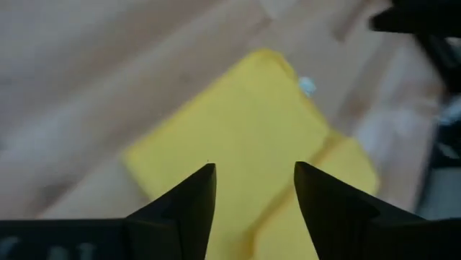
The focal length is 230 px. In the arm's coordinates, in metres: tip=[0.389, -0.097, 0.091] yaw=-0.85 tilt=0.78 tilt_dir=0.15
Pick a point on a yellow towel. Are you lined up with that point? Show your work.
Yellow towel: pixel (250, 127)
Going straight down, the gripper lands at: (190, 185)
Offset right in the picture ≈ 0.056 m
Offset up in the picture ≈ 0.056 m
Picture right, in the arm's axes = (cos(yaw), sin(yaw)) = (cos(-0.85), sin(-0.85)) = (0.660, -0.751)
Picture up, in the arm's axes = (-sin(yaw), cos(yaw)) = (0.751, 0.660)
Move = offset right × picture right + offset up × picture up = 0.056 × (0.660, -0.751) + 0.056 × (0.751, 0.660) = (0.079, -0.005) m
New position = tip + move = (0.389, -0.097) + (0.079, -0.005) = (0.468, -0.102) m
Length of the move = √(0.079² + (-0.005)²) = 0.079 m
Lined up (within 0.02 m)? 0.079 ≥ 0.02, so no
